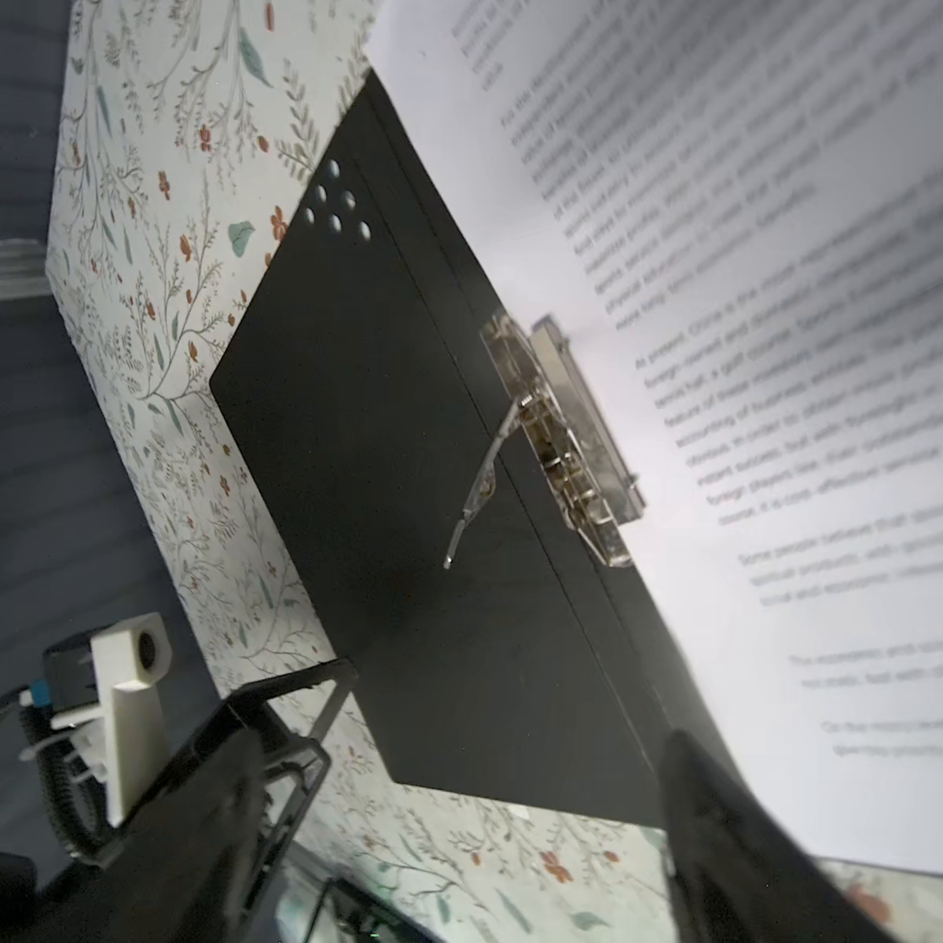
To put a marker next to the metal clip at column 570, row 441 on the side farthest from the files at column 919, row 368, should it go on the right or left of the metal clip at column 570, row 441 in the photo?
left

To slide the metal clip at column 570, row 441 until it touches the files at column 919, row 368, which way, left or right, must the metal clip at column 570, row 441 be pushed as seen in the image?
right

